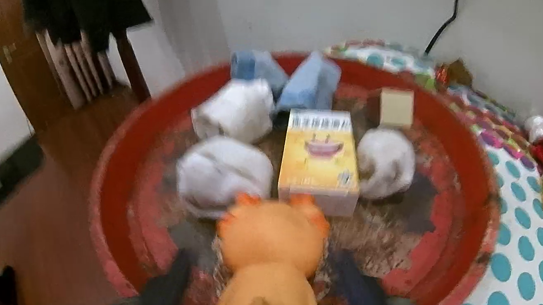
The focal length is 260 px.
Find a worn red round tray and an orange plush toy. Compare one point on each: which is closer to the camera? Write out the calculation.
Worn red round tray: at (120, 171), depth ≈ 20.0 cm
Orange plush toy: at (271, 270), depth ≈ 10.5 cm
Compare the depths: 10.5 < 20.0
Closer: orange plush toy
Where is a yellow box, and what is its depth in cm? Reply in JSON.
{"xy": [318, 155], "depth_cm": 16.9}
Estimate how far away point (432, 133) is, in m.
0.213
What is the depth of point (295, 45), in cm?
53.0
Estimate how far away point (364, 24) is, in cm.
37.8
